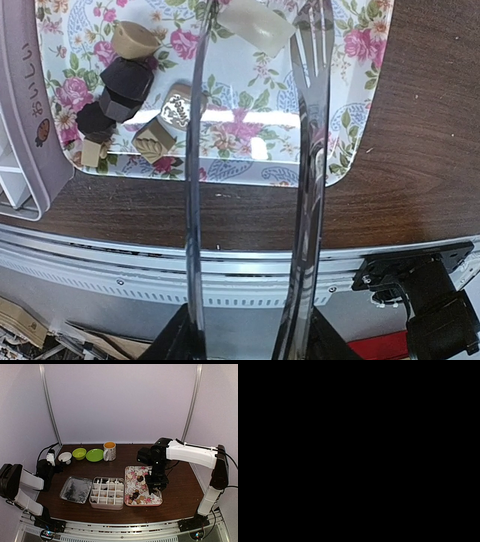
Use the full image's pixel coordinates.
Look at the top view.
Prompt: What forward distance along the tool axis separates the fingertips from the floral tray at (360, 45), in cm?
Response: 9 cm

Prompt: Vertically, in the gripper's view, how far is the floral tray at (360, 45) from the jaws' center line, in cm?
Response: 11 cm up

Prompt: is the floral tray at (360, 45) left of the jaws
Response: No

